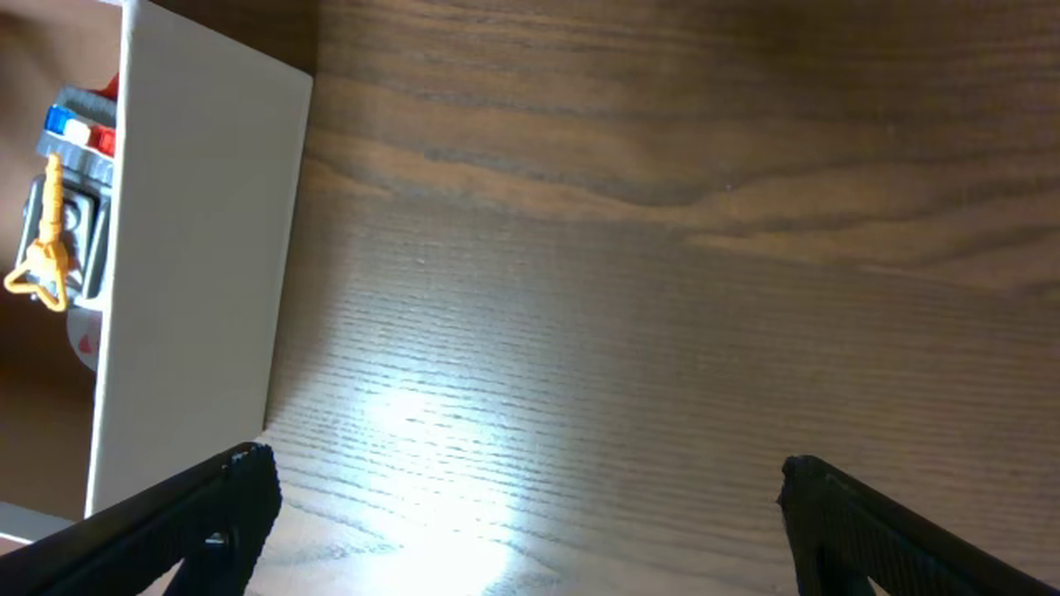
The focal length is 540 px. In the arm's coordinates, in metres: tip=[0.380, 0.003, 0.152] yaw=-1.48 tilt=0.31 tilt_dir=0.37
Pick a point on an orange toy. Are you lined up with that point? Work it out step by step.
Orange toy: pixel (45, 264)
Where the gripper would land: (557, 322)
Error right in the image ≈ -0.188 m
Error up in the image ≈ 0.032 m
Image right, in the arm's axes = (cos(yaw), sin(yaw)) = (cos(-1.48), sin(-1.48)) = (0.091, -0.996)
Image up, in the arm's axes = (-sin(yaw), cos(yaw)) = (0.996, 0.091)
Move = error right × image right + error up × image up = -0.188 × (0.091, -0.996) + 0.032 × (0.996, 0.091) = (0.015, 0.190) m
New position = tip + move = (0.380, 0.003) + (0.015, 0.190) = (0.395, 0.193) m
Length of the move = √(0.015² + 0.190²) = 0.191 m
Lined up (within 0.02 m)? 0.191 ≥ 0.02, so no
